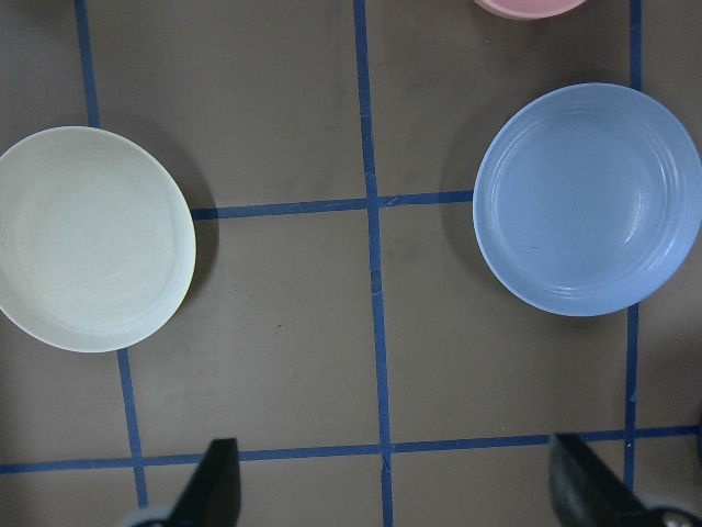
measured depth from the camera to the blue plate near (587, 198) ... 46.1cm
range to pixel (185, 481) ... 50.8cm
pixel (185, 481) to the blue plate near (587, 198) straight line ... 47.5cm
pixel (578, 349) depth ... 48.5cm
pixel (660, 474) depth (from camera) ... 50.3cm
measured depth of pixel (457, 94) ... 45.2cm
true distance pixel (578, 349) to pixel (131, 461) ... 45.4cm
